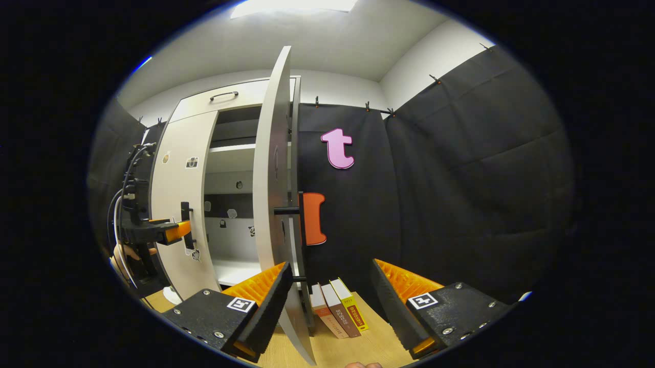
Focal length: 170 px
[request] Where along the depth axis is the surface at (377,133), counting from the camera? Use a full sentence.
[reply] The z-distance from the camera to the surface at (377,133) is 0.979 m.
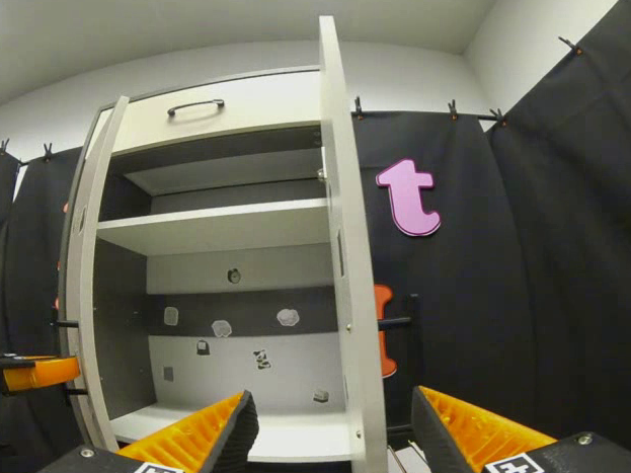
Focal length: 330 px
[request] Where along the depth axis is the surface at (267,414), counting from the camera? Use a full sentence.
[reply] The z-distance from the camera to the surface at (267,414) is 0.617 m.
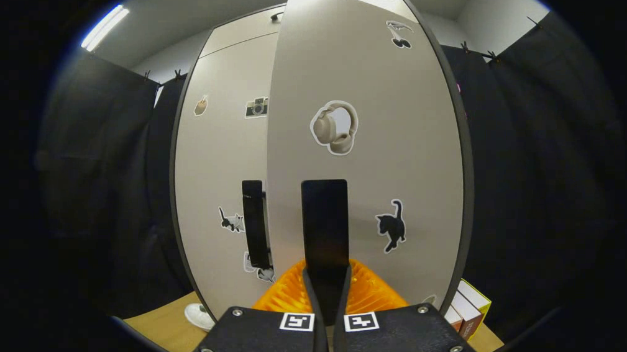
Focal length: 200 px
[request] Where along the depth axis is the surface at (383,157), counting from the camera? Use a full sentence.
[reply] The z-distance from the camera to the surface at (383,157) is 0.168 m.
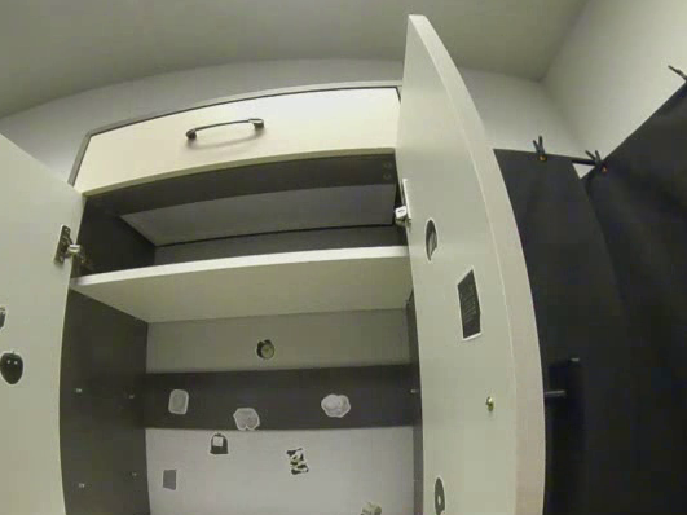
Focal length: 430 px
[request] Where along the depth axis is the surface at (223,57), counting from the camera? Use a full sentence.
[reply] The z-distance from the camera to the surface at (223,57) is 1.981 m.
